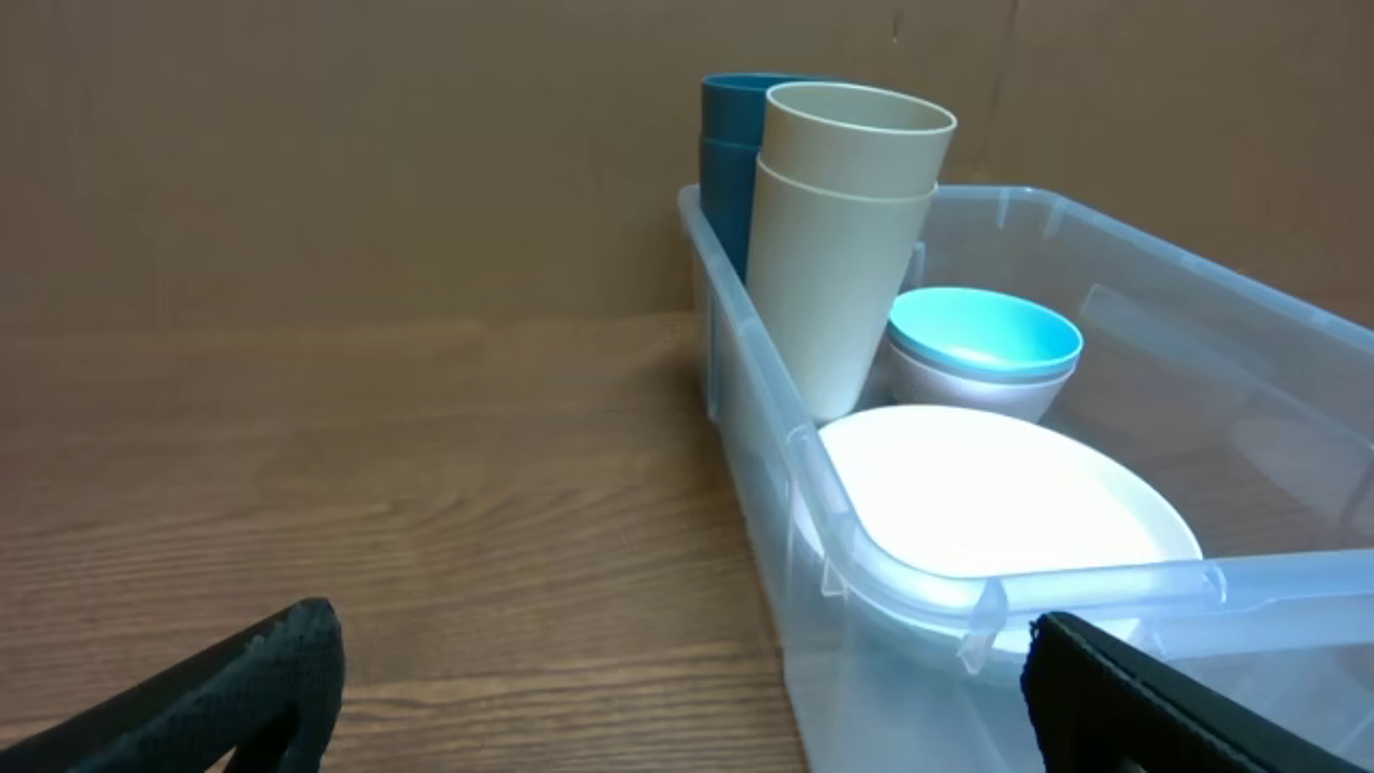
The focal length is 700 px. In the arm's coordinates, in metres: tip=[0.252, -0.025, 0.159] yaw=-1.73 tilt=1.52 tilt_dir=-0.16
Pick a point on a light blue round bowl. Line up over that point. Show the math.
Light blue round bowl: pixel (990, 336)
Going straight down, the gripper lands: below the picture
Error right in the picture ≈ 0.202 m
Error up in the picture ≈ 0.353 m
Picture right, in the arm's axes = (cos(yaw), sin(yaw)) = (cos(-1.73), sin(-1.73)) = (-0.159, -0.987)
Picture up, in the arm's axes = (-sin(yaw), cos(yaw)) = (0.987, -0.159)
Move = error right × picture right + error up × picture up = 0.202 × (-0.159, -0.987) + 0.353 × (0.987, -0.159) = (0.316, -0.256) m
Goal = tip + move = (0.252, -0.025) + (0.316, -0.256) = (0.568, -0.281) m
Length of the move = √(0.316² + (-0.256)²) = 0.407 m
Lined up before moving (within 0.02 m)? 0.407 ≥ 0.02, so no
